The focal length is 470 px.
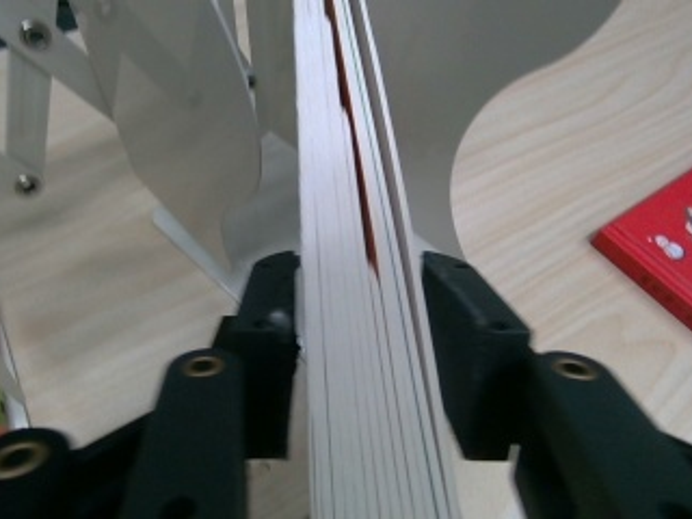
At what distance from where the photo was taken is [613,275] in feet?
0.764

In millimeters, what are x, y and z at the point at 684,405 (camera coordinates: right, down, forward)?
(138, 60, 199)

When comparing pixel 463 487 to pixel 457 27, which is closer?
pixel 457 27

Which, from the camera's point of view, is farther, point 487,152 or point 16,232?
point 487,152

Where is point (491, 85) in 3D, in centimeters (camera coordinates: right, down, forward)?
(4.6, -5.5, 15.0)

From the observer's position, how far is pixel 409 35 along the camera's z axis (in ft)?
0.496

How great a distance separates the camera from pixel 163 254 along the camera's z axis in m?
0.214

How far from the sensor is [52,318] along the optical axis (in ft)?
0.625

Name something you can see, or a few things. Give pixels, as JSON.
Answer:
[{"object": "page block", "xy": [357, 217]}]

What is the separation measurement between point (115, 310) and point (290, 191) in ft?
0.326

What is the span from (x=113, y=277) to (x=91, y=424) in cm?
6.5

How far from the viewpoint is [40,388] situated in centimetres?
17.4

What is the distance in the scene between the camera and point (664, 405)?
0.198 metres

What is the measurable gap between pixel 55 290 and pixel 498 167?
0.235 m

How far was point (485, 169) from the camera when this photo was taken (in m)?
0.267

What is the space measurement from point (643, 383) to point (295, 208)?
0.558 ft

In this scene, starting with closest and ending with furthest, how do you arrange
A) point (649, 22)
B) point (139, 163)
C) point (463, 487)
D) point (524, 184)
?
point (463, 487), point (139, 163), point (524, 184), point (649, 22)

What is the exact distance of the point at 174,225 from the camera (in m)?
0.222
